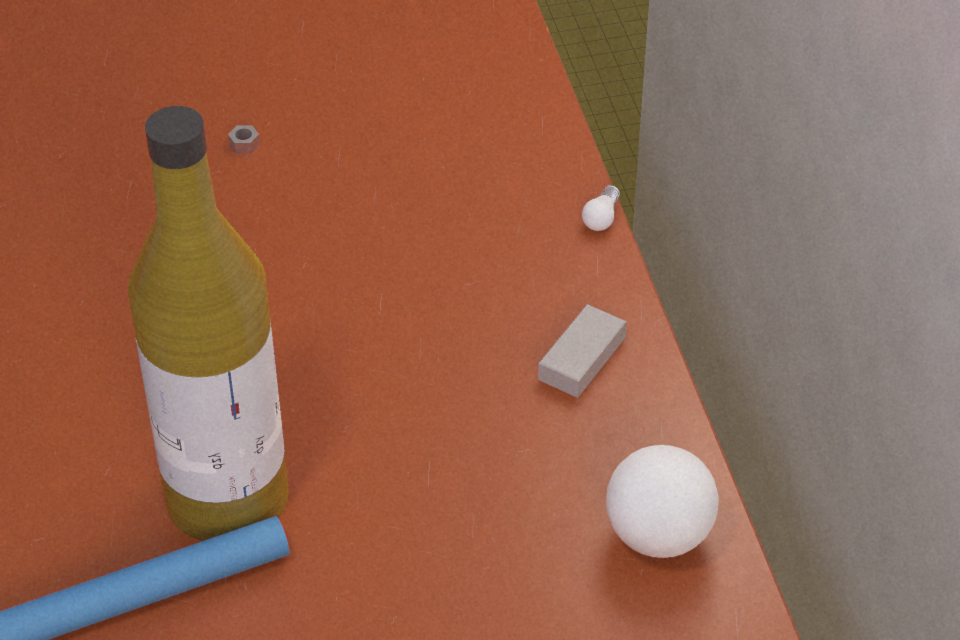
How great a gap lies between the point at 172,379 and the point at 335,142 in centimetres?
39.5

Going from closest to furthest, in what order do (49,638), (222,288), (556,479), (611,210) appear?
(222,288) < (49,638) < (556,479) < (611,210)

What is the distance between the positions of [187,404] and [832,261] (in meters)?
0.67

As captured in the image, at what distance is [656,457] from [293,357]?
27.4cm

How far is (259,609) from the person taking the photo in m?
1.22

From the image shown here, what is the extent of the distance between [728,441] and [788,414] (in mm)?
215

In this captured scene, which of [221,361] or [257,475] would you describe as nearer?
[221,361]

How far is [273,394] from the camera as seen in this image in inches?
47.15

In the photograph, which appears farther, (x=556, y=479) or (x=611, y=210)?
(x=611, y=210)

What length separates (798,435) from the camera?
1.82m

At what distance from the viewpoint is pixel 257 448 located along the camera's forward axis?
1.21 metres

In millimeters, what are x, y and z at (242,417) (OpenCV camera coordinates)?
(-135, 55, 1178)

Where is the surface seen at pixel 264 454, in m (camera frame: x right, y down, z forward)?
(-0.126, 0.079, 1.214)

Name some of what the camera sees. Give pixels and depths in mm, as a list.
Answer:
- nut (244, 134): 1503 mm
- bulb (601, 209): 1424 mm

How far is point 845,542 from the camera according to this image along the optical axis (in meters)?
1.74

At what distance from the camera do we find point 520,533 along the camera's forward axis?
1.26 m

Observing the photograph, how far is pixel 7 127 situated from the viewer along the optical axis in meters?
1.51

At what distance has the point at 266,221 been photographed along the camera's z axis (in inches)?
56.95
